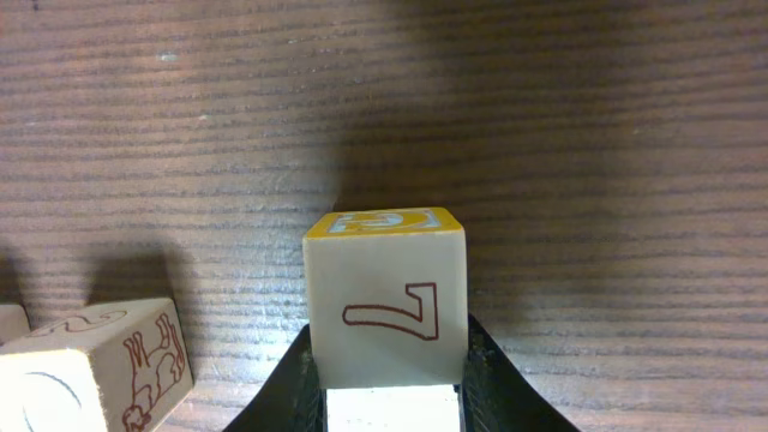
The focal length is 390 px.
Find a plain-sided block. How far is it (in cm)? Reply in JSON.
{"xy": [385, 256], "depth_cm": 7.8}
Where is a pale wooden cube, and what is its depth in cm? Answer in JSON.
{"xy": [97, 376], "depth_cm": 8.4}
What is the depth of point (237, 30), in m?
0.097
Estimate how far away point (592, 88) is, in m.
0.091
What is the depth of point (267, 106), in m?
0.100
